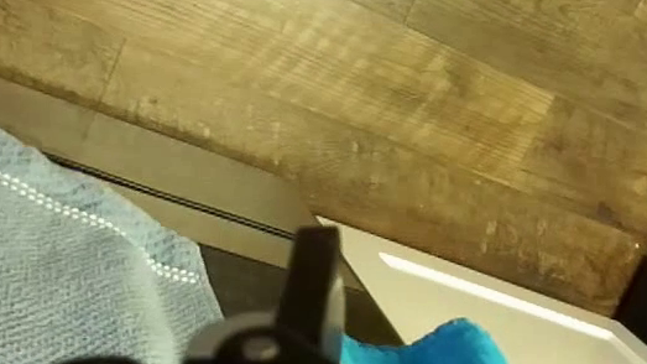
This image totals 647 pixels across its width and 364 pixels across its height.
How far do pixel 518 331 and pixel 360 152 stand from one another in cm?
34.1

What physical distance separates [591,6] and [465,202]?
35.4 cm

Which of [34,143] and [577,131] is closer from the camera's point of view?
[34,143]

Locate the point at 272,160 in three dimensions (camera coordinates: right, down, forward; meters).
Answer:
(-0.069, -0.030, 1.288)

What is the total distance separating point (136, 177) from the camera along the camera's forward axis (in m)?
1.044

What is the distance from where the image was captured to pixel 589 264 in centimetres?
149.9

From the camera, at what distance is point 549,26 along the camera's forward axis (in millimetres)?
1326

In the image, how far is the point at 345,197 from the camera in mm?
1339

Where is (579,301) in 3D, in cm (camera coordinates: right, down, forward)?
(44.0, 20.6, 152.1)

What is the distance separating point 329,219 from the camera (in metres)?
1.337

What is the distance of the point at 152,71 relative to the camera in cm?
120.4

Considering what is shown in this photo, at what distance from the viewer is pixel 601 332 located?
4.656 feet

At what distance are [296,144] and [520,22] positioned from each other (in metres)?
0.374

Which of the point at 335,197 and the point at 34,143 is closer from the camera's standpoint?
the point at 34,143

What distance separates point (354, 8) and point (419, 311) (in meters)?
0.420

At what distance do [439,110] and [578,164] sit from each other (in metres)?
0.266

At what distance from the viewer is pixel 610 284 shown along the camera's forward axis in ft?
5.002

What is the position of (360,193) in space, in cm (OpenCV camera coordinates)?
(5.7, 1.7, 134.3)

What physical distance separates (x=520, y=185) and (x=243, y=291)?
662 mm

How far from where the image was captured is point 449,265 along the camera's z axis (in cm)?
138.8
